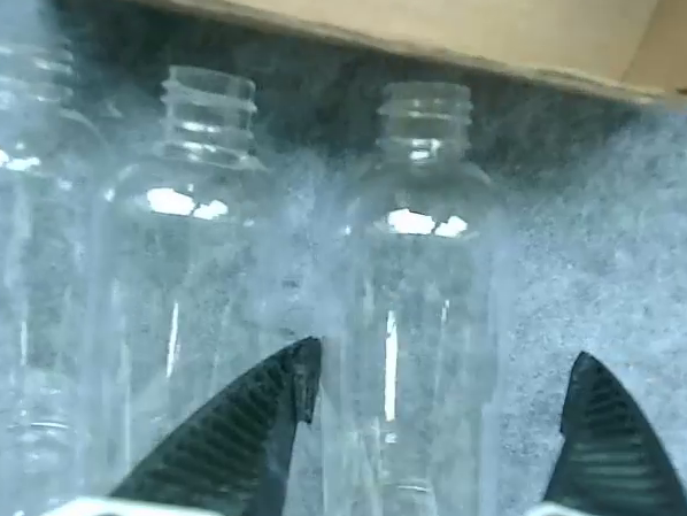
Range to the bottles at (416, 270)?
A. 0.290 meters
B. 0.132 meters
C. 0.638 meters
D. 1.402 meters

B.

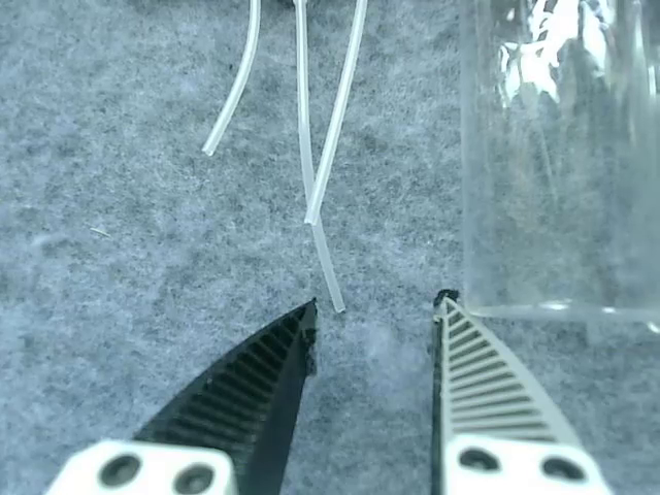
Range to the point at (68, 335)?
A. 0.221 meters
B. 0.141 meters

B.

